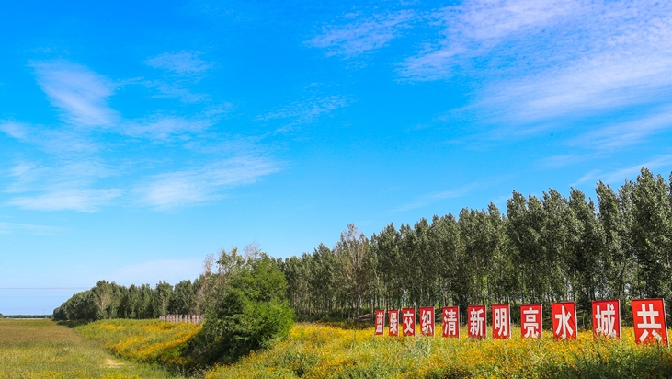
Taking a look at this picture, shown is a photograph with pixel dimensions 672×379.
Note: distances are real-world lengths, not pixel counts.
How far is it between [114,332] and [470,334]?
2484 inches

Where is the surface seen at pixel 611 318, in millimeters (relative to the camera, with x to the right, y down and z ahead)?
(10301, 4833, 16866)

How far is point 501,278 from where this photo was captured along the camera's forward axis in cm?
5693

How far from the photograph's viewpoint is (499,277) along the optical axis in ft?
183

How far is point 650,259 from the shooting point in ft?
124

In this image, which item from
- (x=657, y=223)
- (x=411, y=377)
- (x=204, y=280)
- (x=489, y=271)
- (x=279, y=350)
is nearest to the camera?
(x=411, y=377)

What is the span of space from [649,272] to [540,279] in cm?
1399

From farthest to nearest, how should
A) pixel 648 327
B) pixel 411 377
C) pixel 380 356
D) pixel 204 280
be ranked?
pixel 204 280 → pixel 380 356 → pixel 411 377 → pixel 648 327

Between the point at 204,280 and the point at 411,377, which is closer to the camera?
the point at 411,377

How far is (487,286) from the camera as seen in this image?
58098mm

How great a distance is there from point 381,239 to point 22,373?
45.9 meters

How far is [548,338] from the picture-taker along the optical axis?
19.1 meters

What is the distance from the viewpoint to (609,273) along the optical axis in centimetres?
4217

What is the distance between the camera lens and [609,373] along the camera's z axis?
1258 centimetres

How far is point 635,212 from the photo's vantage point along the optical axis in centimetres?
3894

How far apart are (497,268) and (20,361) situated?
152 ft

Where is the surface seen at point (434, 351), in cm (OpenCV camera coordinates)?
(460, 757, 2149)

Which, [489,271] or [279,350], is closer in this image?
[279,350]

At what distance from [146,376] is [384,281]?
39.6 m

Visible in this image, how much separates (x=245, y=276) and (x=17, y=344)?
36332mm

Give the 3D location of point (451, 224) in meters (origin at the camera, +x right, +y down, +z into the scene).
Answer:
(14.24, 4.37, 56.02)

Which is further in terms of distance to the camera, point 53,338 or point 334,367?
point 53,338

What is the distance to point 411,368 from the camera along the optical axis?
19654mm
